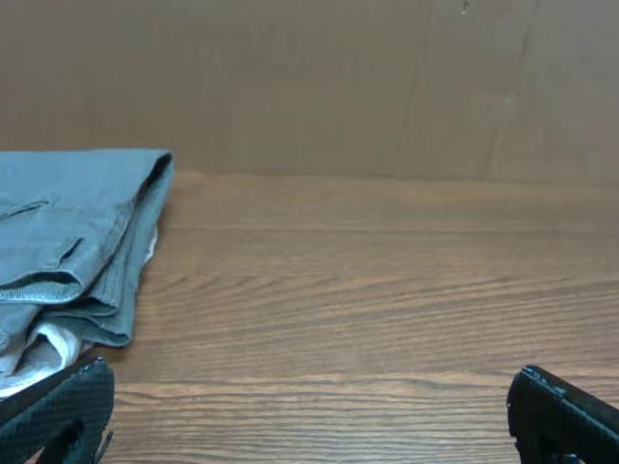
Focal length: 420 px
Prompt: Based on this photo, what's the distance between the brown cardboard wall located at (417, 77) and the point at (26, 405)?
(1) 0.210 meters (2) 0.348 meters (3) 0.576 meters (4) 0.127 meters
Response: 3

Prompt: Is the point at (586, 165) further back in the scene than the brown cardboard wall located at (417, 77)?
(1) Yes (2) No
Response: 1

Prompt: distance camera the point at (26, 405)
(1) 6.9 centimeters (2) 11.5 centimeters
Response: 1

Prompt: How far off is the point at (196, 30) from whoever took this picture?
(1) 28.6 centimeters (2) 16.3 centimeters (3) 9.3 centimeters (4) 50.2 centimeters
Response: 4

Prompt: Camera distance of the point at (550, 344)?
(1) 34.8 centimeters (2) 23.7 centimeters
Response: 1

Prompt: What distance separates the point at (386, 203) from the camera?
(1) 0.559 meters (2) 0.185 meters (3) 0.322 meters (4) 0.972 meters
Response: 1

